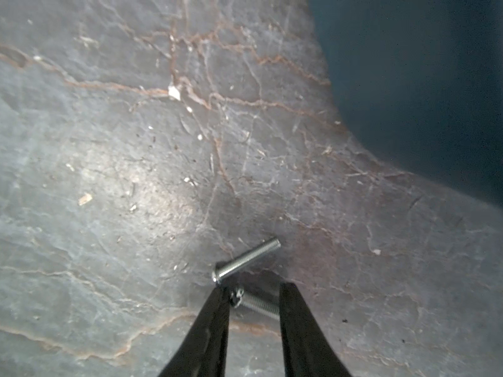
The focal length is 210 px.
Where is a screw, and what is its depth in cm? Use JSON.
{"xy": [270, 245], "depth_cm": 9.8}
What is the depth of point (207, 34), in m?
0.078
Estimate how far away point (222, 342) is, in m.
0.085
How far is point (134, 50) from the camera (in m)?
0.078
